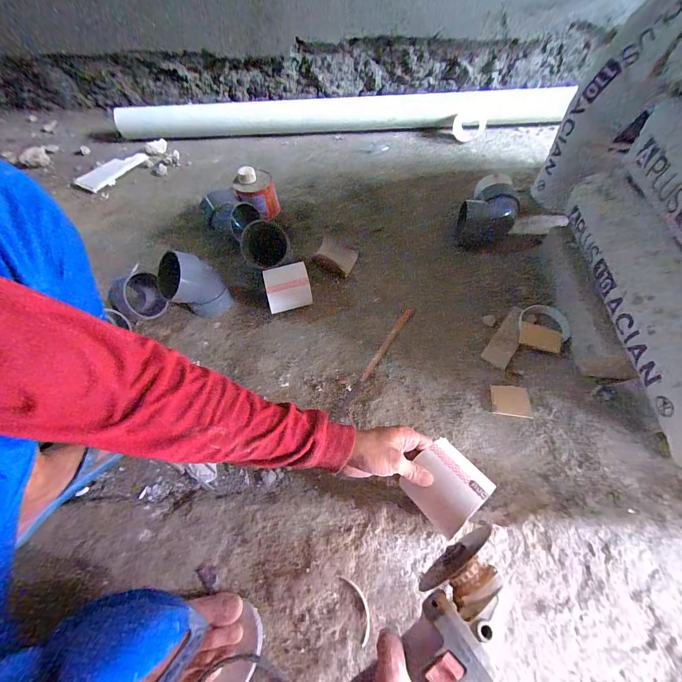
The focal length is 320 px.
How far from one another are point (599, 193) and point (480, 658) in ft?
2.485

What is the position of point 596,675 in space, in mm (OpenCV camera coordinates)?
(283, 371, 356)

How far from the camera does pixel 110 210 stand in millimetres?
970

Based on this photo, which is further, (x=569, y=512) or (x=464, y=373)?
(x=464, y=373)

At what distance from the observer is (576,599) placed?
0.388m

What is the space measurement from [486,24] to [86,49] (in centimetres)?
152.1

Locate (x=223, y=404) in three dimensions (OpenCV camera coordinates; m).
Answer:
(-0.125, 0.068, 0.340)

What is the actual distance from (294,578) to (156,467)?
0.951 ft

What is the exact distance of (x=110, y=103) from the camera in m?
1.363

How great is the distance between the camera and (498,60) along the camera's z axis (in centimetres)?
119.8

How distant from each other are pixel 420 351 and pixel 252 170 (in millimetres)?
621

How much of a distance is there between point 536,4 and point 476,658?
1679 mm

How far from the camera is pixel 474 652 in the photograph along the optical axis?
271mm

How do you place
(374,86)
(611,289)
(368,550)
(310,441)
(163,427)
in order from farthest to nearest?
(374,86), (611,289), (368,550), (310,441), (163,427)

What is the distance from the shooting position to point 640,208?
0.527 meters

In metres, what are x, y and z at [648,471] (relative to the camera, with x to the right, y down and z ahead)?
(0.478, 0.203, 0.498)

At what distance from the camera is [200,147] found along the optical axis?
1.183 metres

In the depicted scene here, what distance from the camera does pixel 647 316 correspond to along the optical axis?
1.572 feet

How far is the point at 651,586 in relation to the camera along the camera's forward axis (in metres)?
0.396

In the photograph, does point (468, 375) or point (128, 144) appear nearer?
point (468, 375)

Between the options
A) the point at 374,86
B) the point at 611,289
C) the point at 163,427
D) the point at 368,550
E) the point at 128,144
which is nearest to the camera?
the point at 163,427

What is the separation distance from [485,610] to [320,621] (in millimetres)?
210

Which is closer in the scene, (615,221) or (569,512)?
(569,512)
